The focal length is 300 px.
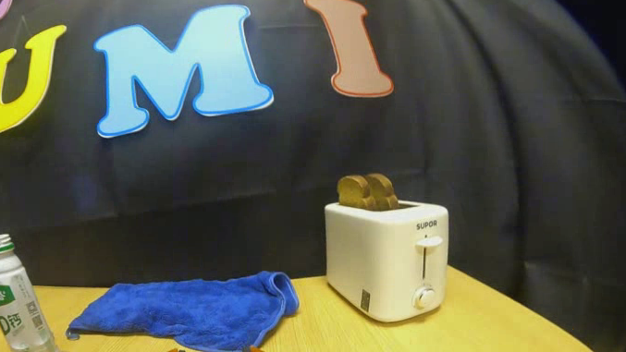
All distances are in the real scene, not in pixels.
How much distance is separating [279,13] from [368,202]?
0.525m

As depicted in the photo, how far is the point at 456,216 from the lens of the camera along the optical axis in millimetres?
632

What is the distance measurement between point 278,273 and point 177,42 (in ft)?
1.892

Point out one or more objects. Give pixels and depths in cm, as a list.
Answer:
- white toaster (386,258): 34.9 cm
- blue cloth (192,312): 34.7 cm

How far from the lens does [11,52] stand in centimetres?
42.0

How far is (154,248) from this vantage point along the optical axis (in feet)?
1.709

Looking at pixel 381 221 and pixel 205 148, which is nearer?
pixel 381 221

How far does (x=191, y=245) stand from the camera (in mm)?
539

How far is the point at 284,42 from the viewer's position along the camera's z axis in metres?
0.603

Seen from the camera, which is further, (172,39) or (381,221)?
(172,39)

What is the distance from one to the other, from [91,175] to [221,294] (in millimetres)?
400

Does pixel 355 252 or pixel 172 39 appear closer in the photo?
pixel 355 252

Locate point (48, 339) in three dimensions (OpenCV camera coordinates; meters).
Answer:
(-0.253, 0.184, 0.161)

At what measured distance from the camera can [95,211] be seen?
491 mm

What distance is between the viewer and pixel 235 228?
561 mm

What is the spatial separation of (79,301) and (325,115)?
67.1 cm

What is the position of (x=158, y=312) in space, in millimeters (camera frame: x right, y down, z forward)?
(-207, 218, 330)

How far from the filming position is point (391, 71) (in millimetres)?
670
